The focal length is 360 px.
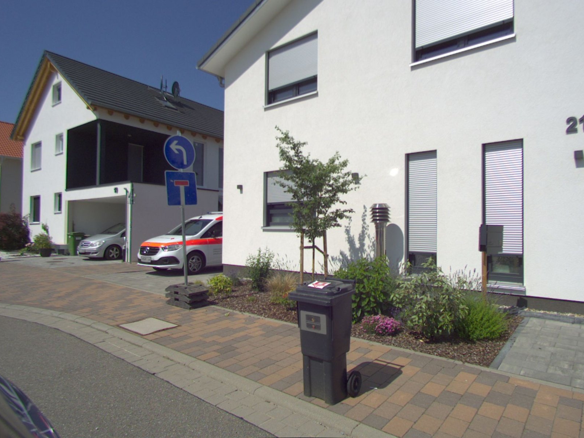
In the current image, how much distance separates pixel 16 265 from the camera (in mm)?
13473

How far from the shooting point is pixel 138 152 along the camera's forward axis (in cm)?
2094

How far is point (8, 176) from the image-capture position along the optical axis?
1000 inches

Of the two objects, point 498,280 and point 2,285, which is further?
point 2,285

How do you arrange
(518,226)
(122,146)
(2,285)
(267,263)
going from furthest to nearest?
1. (122,146)
2. (2,285)
3. (267,263)
4. (518,226)

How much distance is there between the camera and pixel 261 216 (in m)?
9.19

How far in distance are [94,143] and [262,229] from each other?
14.1 meters

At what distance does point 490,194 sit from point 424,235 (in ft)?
4.28

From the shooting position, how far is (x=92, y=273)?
35.6ft

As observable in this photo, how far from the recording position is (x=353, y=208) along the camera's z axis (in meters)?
6.27

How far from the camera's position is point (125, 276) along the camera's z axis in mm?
9966

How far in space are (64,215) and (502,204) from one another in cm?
1872

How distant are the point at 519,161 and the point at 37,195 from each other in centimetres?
2257

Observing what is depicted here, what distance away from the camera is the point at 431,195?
6472 millimetres

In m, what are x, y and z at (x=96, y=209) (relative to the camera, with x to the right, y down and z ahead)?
(-9.92, -0.48, 19.02)

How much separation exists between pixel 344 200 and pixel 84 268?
977 cm

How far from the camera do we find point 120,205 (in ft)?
65.5

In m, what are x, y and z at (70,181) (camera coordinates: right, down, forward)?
(-10.69, -1.75, 18.11)

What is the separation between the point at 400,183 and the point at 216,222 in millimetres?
6228

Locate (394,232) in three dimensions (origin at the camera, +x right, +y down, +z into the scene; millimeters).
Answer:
(1938, 242, 6816)

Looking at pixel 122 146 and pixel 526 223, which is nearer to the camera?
pixel 526 223

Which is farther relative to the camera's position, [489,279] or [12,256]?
[12,256]

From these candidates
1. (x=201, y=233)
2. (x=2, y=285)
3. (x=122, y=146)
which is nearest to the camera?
(x=2, y=285)
